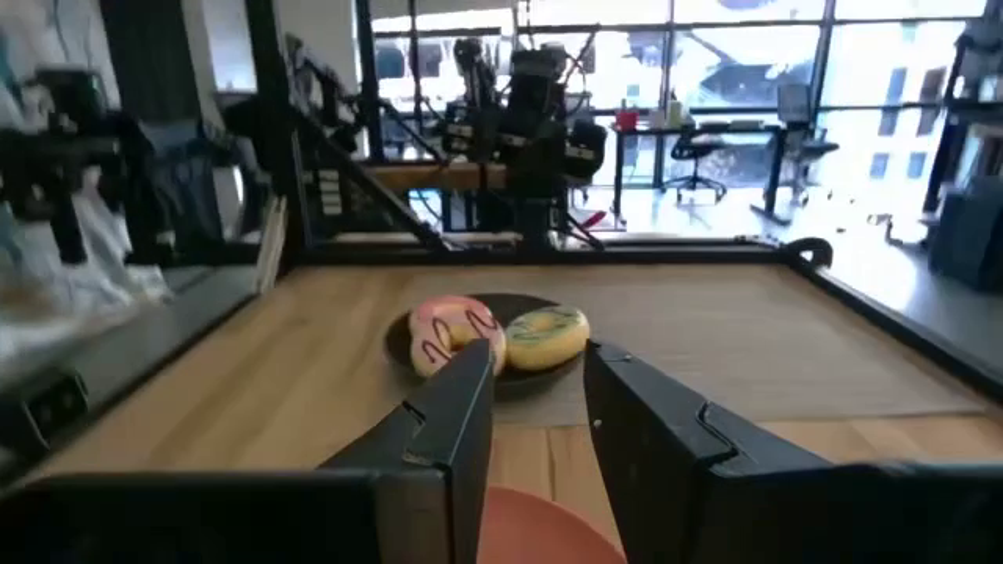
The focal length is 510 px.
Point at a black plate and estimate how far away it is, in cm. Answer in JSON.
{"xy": [517, 383], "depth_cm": 41.0}
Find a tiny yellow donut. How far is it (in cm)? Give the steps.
Pixel: (549, 331)
Edges: (508, 345), (588, 329)
Apparent size = √((588 - 508)² + (345 - 329)²) = 82 px
Physical size ≈ 7.3 cm
Depth = focal length · physical size / apparent size = 510 · 7.3 / 82 = 45.4 cm
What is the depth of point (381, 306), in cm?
63.0
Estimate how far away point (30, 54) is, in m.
2.225
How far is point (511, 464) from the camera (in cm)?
35.9
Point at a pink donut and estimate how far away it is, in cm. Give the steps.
Pixel: (450, 320)
Edges: (413, 337), (504, 335)
Apparent size = √((504 - 413)² + (337 - 335)²) = 91 px
Physical size ≈ 8.1 cm
Depth = focal length · physical size / apparent size = 510 · 8.1 / 91 = 45.4 cm
